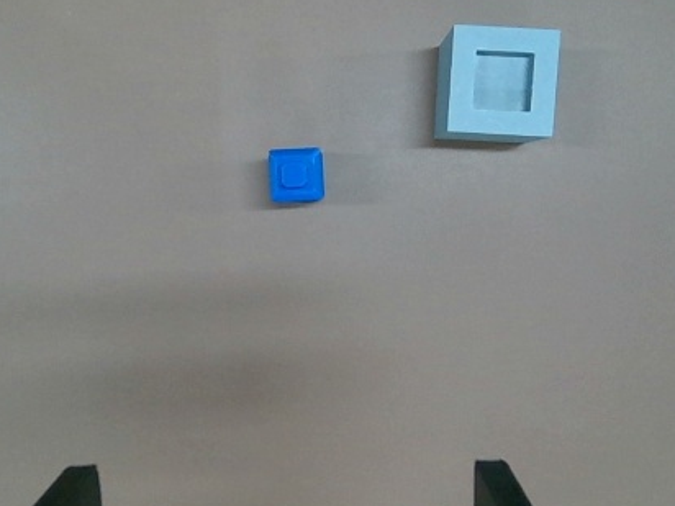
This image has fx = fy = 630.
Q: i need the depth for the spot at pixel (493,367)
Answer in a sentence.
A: From where the picture was taken, the spot at pixel (493,367) is about 63.9 centimeters away.
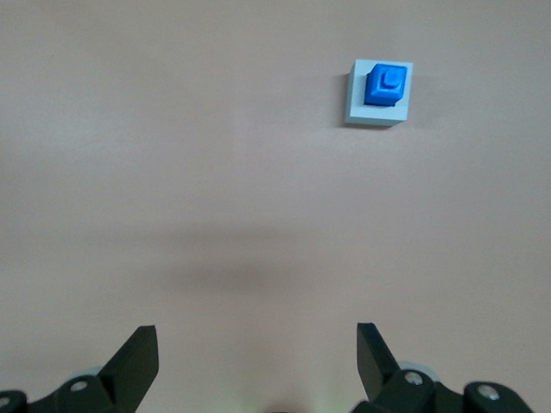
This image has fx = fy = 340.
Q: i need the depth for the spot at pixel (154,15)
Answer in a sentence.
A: From where the picture was taken, the spot at pixel (154,15) is about 62.4 centimeters away.
